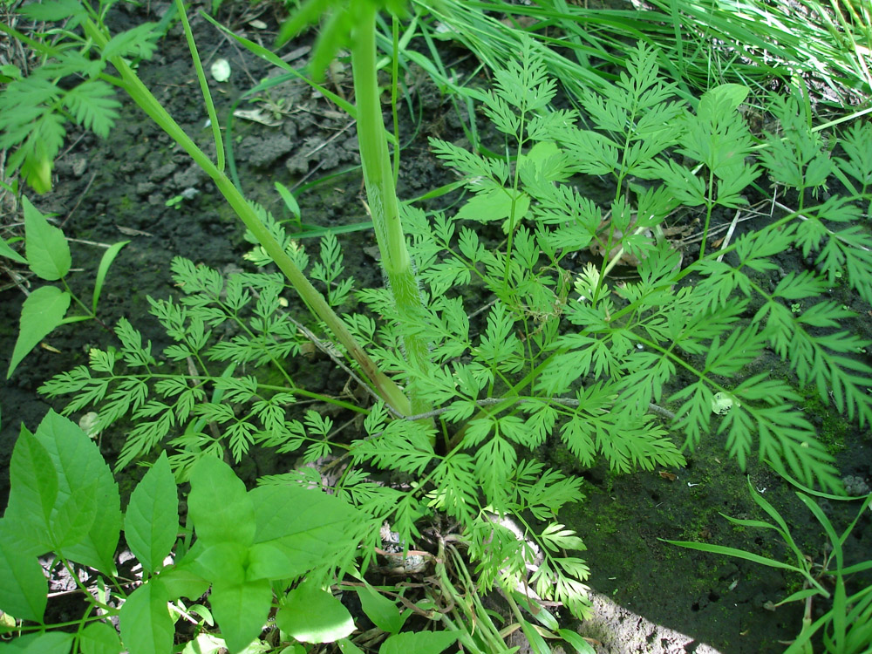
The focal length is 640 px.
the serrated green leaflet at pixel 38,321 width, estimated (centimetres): 2
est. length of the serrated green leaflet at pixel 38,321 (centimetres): 6
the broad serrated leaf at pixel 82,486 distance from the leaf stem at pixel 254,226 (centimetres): 13
